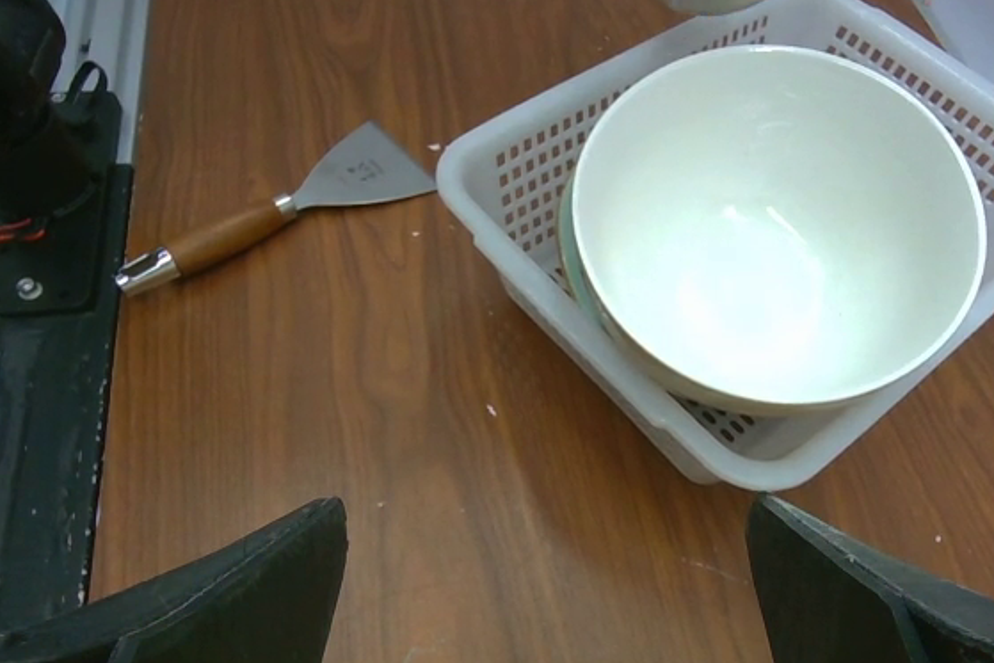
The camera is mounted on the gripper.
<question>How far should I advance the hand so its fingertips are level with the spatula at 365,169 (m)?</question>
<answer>0.391 meters.</answer>
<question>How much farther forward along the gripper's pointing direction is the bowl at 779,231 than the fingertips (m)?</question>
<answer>Something like 0.236 meters.</answer>
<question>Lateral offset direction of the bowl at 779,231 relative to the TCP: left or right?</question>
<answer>Easy: right.</answer>
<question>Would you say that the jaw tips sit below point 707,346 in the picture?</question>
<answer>Yes.</answer>
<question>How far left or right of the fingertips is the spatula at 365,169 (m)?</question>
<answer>Looks like 0.136 meters to the left.</answer>
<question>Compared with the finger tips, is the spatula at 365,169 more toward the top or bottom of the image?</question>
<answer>The spatula at 365,169 is nearer the top of the image than the finger tips.</answer>
